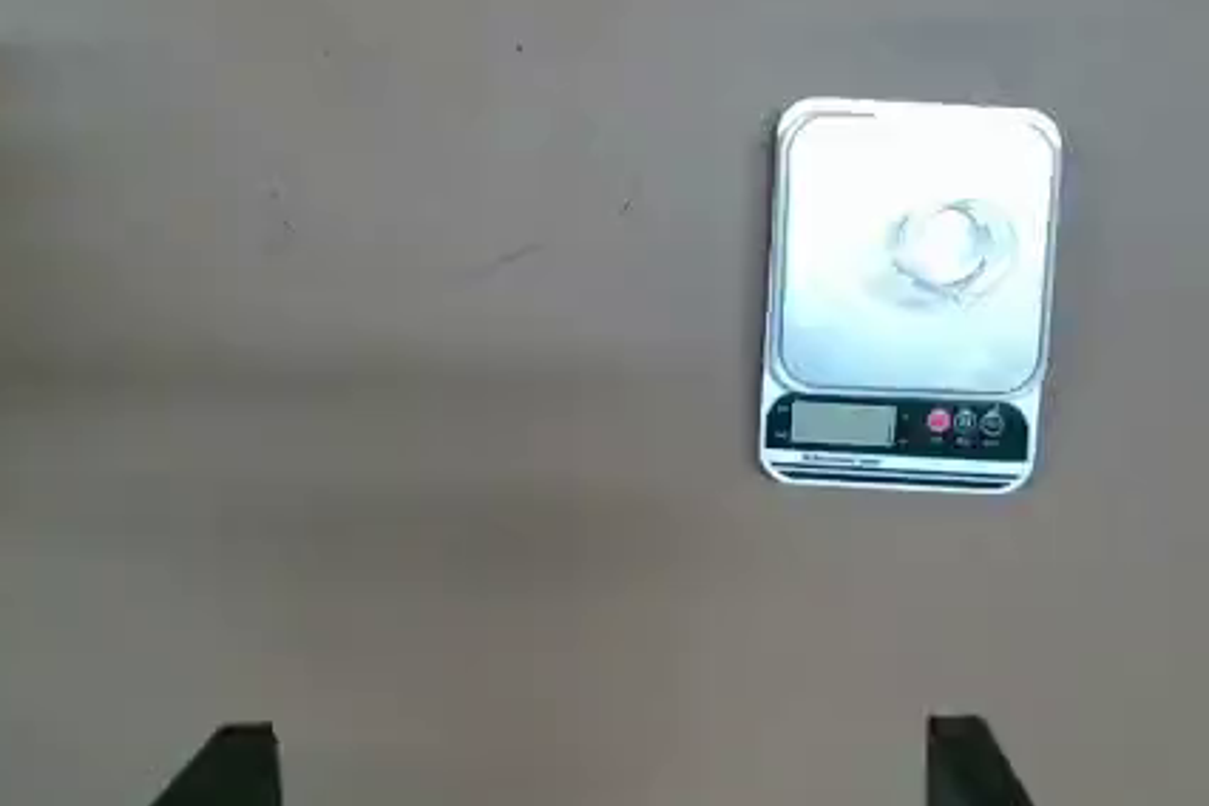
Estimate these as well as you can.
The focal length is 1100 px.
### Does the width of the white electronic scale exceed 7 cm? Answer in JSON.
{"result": true}

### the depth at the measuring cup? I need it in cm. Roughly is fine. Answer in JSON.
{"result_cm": 56}

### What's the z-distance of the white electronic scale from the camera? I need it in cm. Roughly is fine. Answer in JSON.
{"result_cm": 57}

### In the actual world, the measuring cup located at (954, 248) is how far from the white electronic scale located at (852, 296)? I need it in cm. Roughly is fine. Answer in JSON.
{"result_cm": 6}

